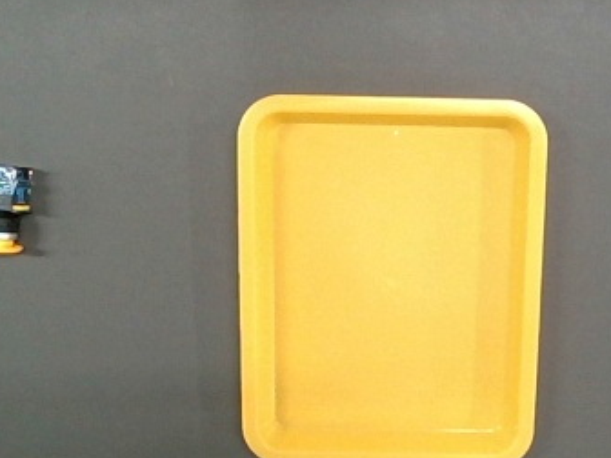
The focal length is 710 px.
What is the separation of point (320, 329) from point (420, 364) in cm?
9.9

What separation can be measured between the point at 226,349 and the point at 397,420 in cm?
17.5

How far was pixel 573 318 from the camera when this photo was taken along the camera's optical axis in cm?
62.5

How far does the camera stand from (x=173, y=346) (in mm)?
684

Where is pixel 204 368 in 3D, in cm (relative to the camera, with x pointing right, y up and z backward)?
(-9.3, -13.2, -68.2)

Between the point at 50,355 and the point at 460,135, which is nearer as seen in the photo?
the point at 460,135

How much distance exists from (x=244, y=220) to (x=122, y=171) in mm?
128

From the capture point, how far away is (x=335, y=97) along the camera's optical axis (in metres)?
0.605

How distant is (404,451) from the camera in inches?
25.33

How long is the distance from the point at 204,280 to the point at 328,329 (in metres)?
0.123

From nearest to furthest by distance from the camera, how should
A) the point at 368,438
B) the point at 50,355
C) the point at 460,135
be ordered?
1. the point at 460,135
2. the point at 368,438
3. the point at 50,355

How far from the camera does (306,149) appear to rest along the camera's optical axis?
639 millimetres

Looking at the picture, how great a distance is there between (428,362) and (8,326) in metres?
0.398

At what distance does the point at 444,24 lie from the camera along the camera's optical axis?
2.006 ft

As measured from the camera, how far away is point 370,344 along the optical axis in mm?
655

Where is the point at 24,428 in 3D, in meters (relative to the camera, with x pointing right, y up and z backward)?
(-0.268, -0.192, -0.715)

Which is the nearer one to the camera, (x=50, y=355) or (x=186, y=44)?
(x=186, y=44)

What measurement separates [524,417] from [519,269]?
0.137m

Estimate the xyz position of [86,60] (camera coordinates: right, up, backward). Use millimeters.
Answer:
(-193, 150, -663)

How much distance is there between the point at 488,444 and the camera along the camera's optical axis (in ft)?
2.094

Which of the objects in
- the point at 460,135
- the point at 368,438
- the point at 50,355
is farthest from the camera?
the point at 50,355

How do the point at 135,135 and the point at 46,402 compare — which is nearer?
the point at 135,135

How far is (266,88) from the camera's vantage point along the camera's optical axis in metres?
0.641
